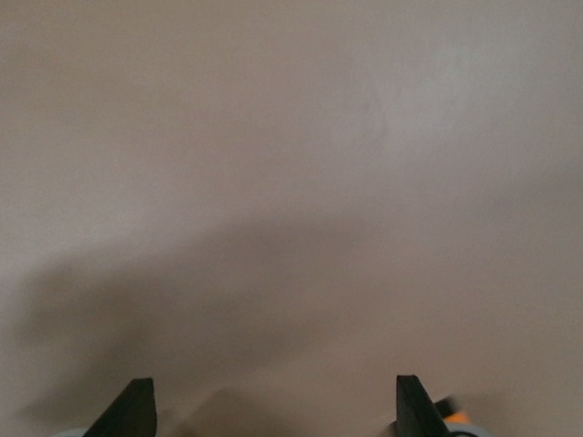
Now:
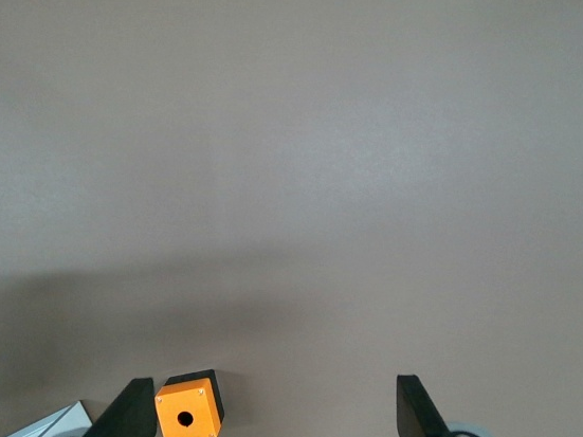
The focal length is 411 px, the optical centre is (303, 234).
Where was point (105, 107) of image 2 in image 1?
[205, 90]
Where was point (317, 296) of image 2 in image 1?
[572, 266]
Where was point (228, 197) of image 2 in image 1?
[408, 163]
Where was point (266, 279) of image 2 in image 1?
[491, 263]
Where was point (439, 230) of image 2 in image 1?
out of view
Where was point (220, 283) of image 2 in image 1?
[427, 285]
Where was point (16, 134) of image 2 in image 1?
[101, 166]
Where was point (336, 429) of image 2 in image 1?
out of view
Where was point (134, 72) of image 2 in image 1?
[231, 27]
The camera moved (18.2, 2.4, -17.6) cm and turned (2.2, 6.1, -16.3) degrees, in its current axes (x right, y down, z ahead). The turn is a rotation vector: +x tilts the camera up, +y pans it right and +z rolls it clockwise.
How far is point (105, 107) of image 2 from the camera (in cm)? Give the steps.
Same point in image 1: (205, 90)
Lens distortion: small
Corrected for the turn = (205, 90) rotated by (-2.2, -6.1, 16.3) degrees = (203, 76)
Parallax in x = 203 - 105 = 98 px
Pixels from centre = 203 - 303 = -100 px
Depth = (focal length * move right - pixels from centre * move ahead) / parallax = (411 * 18.2 - (-100) * (-17.6)) / 98 = (7480.2 - 1760) / 98 = 5720.2 / 98 = 58.4 cm
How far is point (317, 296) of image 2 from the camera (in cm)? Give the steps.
Same point in image 1: (572, 266)
Lens distortion: small
Corrected for the turn = (572, 266) rotated by (-2.2, -6.1, 16.3) degrees = (495, 344)
Parallax in x = 495 - 317 = 178 px
Pixels from centre = 495 - 303 = 192 px
Depth = (focal length * move right - pixels from centre * move ahead) / parallax = (411 * 18.2 - 192 * (-17.6)) / 178 = (7480.2 - (-3379.2)) / 178 = 10859.4 / 178 = 61.0 cm
